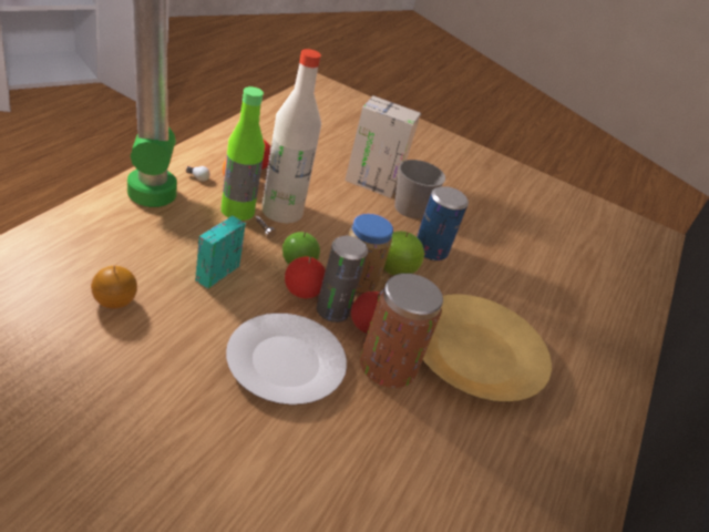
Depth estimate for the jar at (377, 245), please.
103.1 centimeters
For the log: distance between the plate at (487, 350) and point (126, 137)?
187.3 centimeters
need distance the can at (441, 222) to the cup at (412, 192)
12.8 centimeters
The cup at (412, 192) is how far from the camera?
125.2 centimeters
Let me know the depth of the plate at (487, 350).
104.6 centimeters
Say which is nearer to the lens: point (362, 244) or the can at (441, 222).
Point (362, 244)
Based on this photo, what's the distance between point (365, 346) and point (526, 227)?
57.0 centimeters
